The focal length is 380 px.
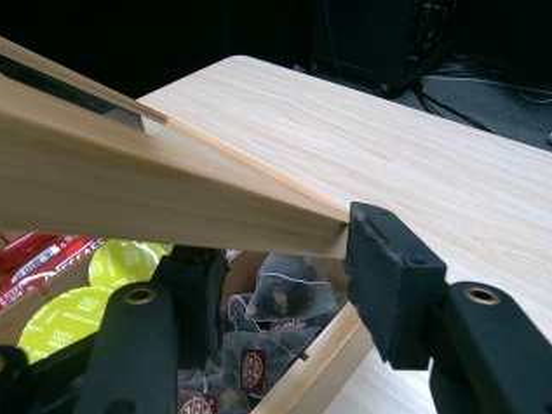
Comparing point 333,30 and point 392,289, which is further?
point 333,30

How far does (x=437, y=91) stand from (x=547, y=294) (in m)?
1.80

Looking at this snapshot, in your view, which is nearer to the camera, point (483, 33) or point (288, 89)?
point (288, 89)

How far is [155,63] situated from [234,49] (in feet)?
1.42

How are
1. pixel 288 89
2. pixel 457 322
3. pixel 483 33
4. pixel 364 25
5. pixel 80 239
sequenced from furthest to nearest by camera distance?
pixel 483 33
pixel 364 25
pixel 288 89
pixel 80 239
pixel 457 322

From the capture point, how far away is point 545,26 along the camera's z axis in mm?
1535

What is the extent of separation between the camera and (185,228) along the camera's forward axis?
64mm

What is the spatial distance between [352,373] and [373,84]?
175.2 centimetres

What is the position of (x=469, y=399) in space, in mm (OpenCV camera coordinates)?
(31, 31, 63)

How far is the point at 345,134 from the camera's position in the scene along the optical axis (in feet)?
1.48

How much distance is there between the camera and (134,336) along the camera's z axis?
5.7cm

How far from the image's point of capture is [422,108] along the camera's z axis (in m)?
1.75

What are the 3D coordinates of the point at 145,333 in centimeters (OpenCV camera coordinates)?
(-2.1, 2.0, 5.8)

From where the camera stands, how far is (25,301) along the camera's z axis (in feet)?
0.67

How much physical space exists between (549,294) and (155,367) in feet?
1.07

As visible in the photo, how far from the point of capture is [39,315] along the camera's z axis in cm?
18.9

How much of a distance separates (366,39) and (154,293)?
1759 millimetres

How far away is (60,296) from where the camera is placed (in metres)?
0.20

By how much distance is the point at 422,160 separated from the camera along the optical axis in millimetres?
411

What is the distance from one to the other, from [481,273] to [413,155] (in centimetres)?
15.7

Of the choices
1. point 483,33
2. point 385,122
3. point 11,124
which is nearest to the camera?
point 11,124

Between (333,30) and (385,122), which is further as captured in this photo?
(333,30)

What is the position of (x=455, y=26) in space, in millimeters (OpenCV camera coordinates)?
(920, -928, 1992)
